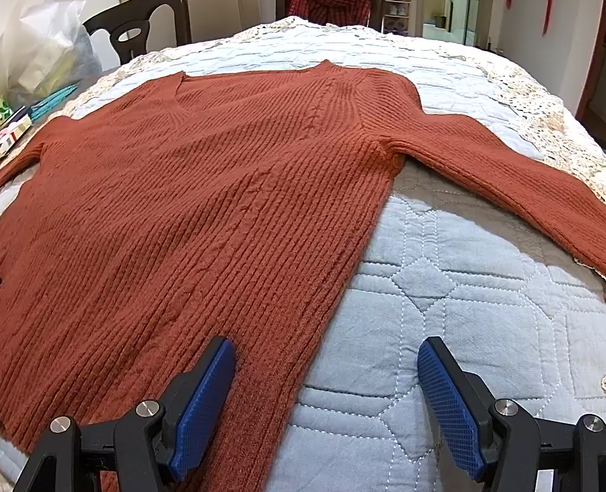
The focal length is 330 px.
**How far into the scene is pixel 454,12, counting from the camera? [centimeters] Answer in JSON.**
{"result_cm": 295}

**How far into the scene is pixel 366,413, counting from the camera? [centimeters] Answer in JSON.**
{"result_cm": 10}

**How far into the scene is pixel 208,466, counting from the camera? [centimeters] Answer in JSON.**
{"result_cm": 8}

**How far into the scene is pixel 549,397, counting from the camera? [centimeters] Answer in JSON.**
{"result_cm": 9}

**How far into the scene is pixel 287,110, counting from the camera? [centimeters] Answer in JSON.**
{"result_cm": 23}

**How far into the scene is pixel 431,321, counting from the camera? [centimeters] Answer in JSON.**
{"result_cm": 12}

